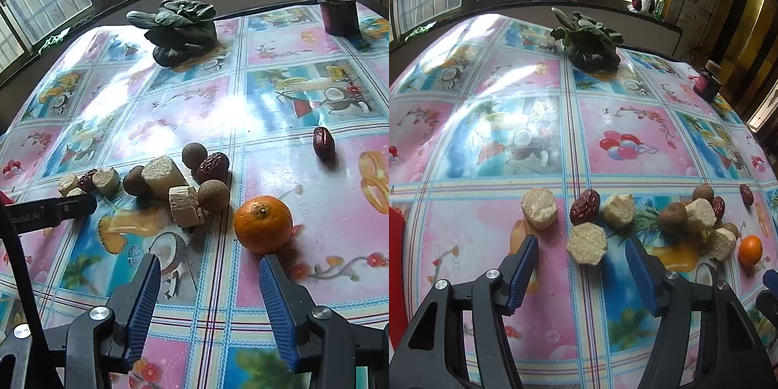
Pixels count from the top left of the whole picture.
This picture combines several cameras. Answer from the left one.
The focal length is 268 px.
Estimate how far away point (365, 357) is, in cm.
6.1
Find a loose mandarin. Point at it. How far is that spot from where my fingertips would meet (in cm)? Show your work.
Where the fingertips would meet: at (208, 268), depth: about 12.9 cm
Loose mandarin: at (263, 223), depth: about 14.2 cm
Forward = object depth - fingertip depth = 14.2 - 12.9 = 1.3 cm
Right of the fingertips: about 3.0 cm
Down from the fingertips: about -2.1 cm
Distance = sqrt(forward^2 + right^2 + down^2) = sqrt(1.3^2 + 3.0^2 + (-2.1)^2) = 3.9 cm
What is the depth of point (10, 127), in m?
0.447
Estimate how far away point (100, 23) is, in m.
1.117
